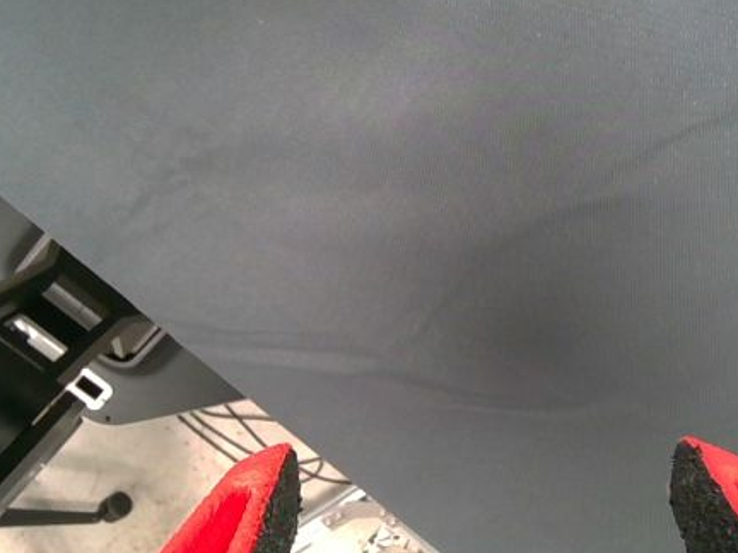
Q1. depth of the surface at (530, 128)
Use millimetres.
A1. 238

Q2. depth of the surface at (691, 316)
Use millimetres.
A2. 257

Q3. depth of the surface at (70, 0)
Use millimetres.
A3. 243

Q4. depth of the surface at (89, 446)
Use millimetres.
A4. 1576

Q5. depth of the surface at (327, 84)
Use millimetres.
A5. 242

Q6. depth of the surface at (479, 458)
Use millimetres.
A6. 298

